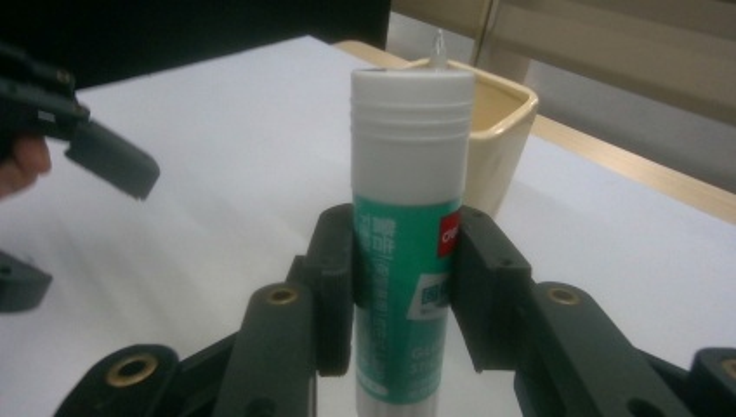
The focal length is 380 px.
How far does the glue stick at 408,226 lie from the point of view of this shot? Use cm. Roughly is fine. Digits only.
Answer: 8
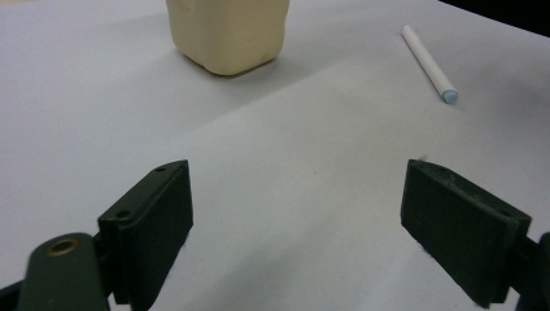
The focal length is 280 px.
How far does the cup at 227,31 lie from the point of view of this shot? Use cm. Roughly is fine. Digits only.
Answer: 21
